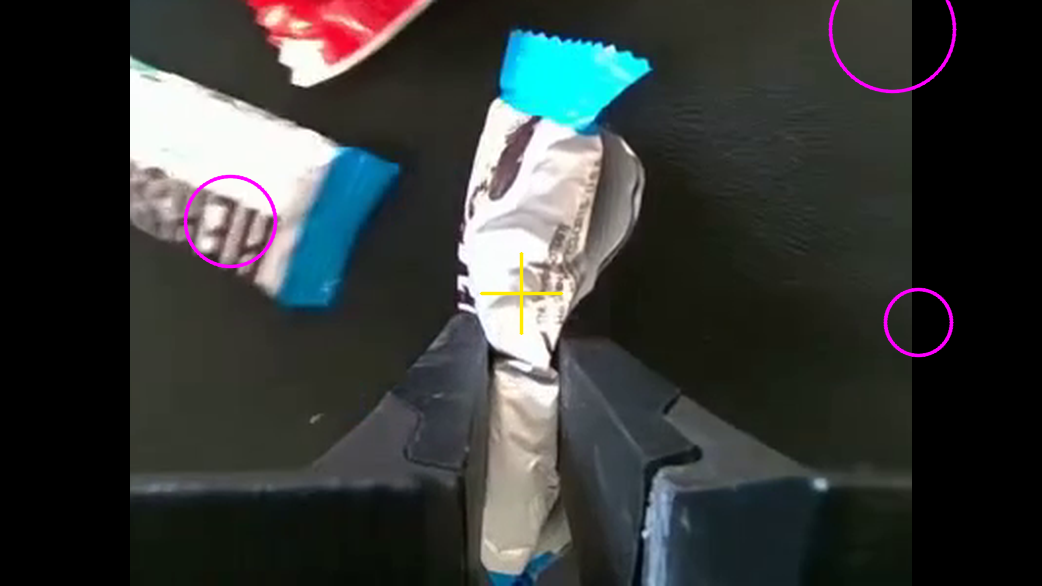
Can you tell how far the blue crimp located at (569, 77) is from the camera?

98 mm

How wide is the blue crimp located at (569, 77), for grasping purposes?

13 mm

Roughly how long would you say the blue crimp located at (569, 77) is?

19 mm

